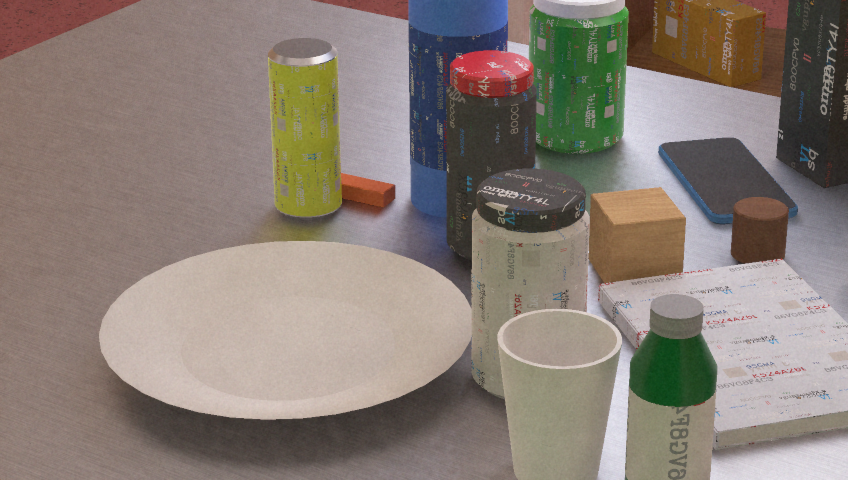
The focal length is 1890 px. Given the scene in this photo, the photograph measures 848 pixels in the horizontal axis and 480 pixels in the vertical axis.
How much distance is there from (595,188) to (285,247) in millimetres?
282

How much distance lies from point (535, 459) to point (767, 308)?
0.886 feet

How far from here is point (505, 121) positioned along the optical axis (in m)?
1.35

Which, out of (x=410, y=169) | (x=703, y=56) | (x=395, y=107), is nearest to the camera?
(x=410, y=169)

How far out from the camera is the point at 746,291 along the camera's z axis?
133.5 cm

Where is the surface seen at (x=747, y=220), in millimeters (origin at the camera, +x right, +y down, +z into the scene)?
(237, -14, 1386)

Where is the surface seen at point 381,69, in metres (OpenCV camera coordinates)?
(-0.040, -0.160, 1.774)

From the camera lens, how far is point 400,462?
116.3 cm

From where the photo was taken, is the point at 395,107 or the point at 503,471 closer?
the point at 503,471

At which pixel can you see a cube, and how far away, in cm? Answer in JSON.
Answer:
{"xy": [635, 234], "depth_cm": 134.7}

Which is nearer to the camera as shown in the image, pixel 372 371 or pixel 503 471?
pixel 503 471

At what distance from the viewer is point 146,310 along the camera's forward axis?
1312 mm

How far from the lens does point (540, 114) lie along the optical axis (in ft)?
5.20

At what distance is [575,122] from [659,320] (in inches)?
20.71

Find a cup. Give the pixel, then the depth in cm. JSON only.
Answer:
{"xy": [558, 396], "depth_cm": 109.1}

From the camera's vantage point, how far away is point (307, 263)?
4.515 ft

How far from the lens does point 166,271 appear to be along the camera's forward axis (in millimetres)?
1351

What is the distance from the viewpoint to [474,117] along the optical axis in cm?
135.3

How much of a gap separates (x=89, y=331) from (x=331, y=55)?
0.28m
